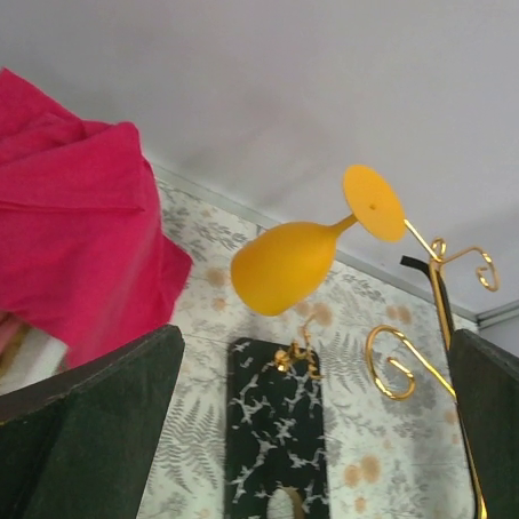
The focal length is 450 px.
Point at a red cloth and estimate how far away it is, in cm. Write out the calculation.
Position in the image: (60, 245)
Endpoints: (12, 312), (127, 124)
Span in the image = sqrt((127 - 12)^2 + (312 - 124)^2) = 220 px
Actual span ≈ 19.1 cm
Depth = focal length * actual span / span in the image = 450 * 19.1 / 220 = 39.1 cm
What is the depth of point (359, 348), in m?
0.730
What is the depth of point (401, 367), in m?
0.757
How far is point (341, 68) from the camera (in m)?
0.486
